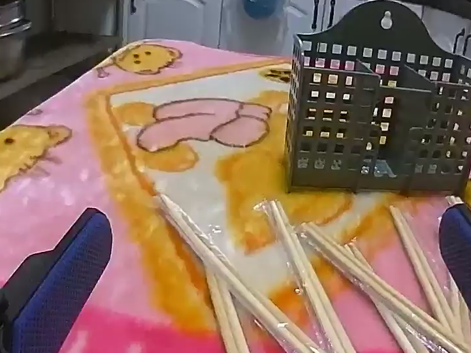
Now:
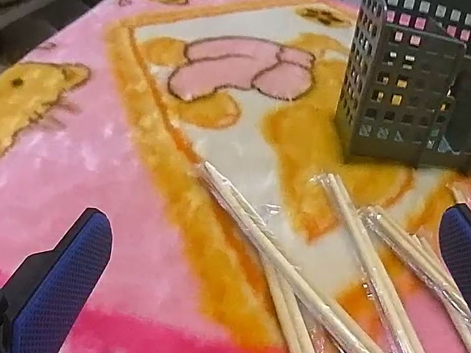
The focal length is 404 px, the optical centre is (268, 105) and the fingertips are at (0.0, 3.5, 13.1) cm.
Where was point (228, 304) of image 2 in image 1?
[174, 298]
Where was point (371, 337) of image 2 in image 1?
[298, 326]
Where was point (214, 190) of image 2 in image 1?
[169, 217]
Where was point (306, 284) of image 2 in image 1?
[242, 285]
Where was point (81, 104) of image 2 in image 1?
[62, 156]
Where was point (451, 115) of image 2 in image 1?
[382, 142]
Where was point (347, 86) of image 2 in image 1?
[288, 128]
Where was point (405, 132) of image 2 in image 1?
[340, 161]
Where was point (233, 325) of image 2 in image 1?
[176, 314]
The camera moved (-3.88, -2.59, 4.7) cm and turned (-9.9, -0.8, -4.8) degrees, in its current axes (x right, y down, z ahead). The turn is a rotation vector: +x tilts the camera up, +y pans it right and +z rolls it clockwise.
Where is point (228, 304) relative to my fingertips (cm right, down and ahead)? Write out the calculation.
In image 1: (174, 298)
Lens distortion: large, but it has little effect on this depth
Without the rotation = (174, 298) rotated by (9.9, 0.8, 4.8) degrees = (174, 210)
Parallax in y = 210 − 304 = -94 px
Pixels from centre = 210 − 105 = 105 px
Depth = (focal length × move down − pixels from centre × move ahead) ÷ parallax = (404 × (-2.59) − 105 × 4.7) ÷ (-94) = (-1046.36 − 493.5) ÷ (-94) = -1539.86 ÷ (-94) = 16.4 cm
Right of the camera ≈ -1.8 cm
Down from the camera ≈ 8.9 cm
Offset = (right, down, depth) − fingertips = (-1.8, 8.9, 16.4) − (0.0, 3.5, 13.1) = (-1.8, 5.4, 3.3) cm
Would the fingertips close on that exact spot? no
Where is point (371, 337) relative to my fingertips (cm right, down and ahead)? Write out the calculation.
In image 1: (298, 326)
Lens distortion: too large to triangulate
Estimated depth ≈ 16.6 cm
Right of the camera ≈ 4.9 cm
Down from the camera ≈ 11.1 cm
Offset = (right, down, depth) − fingertips = (4.9, 11.1, 16.6) − (0.0, 3.5, 13.1) = (4.9, 7.6, 3.5) cm
Would the fingertips close on that exact spot? no
